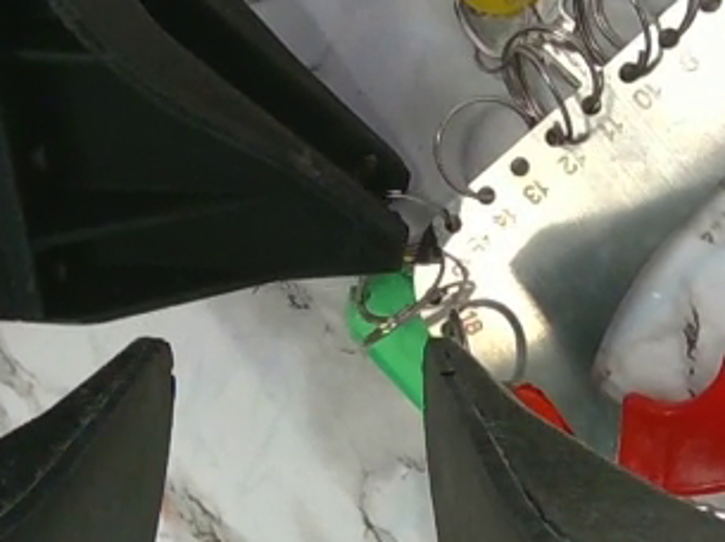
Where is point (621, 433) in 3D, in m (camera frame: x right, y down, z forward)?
(0.055, 0.034, 0.201)

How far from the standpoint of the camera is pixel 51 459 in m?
0.093

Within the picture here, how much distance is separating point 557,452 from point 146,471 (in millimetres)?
58

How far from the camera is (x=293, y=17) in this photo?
0.238 meters

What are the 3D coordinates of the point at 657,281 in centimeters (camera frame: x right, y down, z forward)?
(6.2, 0.2, 19.8)

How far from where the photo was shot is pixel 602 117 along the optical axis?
7.82 inches

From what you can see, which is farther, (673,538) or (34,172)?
(34,172)

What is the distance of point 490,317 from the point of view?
0.213 meters

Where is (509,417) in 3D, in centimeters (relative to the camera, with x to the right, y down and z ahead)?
(1.6, 1.6, 10.6)

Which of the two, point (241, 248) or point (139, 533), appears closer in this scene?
point (139, 533)

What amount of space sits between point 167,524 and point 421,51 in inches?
6.22

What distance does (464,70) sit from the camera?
0.215m

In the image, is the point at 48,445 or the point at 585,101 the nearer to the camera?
the point at 48,445

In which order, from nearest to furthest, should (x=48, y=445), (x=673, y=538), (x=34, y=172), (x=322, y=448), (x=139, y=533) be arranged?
(x=673, y=538) < (x=48, y=445) < (x=139, y=533) < (x=34, y=172) < (x=322, y=448)

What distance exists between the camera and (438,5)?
217 millimetres

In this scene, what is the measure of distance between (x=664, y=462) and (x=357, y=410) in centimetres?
7.8

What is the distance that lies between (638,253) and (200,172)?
3.64 inches

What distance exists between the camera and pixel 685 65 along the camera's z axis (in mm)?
187

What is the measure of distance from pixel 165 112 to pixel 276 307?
9.9cm

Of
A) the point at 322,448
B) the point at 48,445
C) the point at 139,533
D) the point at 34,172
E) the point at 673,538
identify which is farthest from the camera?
the point at 322,448

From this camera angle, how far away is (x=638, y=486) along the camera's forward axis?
0.087m

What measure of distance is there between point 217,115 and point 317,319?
0.089m

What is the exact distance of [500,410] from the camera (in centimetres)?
10.8
